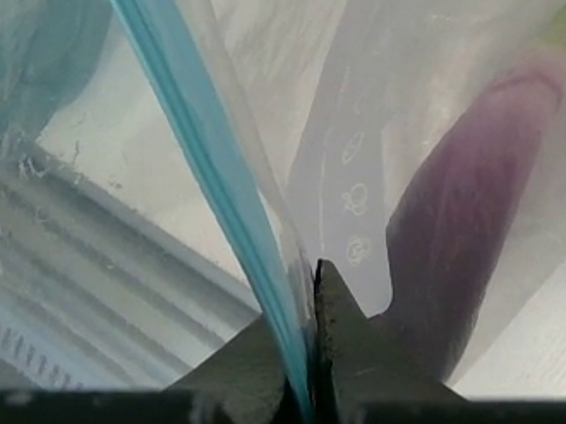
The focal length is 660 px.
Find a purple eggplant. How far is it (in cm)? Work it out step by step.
Pixel: (450, 224)
Edges: (426, 158), (519, 196)
Apparent size = √((519 - 426)² + (196 - 158)²) = 100 px
True size ≈ 4.7 cm
Distance from the camera = focal length × true size / apparent size = 660 × 4.7 / 100 = 31.0 cm
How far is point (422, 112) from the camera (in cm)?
31.7
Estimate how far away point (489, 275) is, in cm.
31.4
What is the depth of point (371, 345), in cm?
10.3
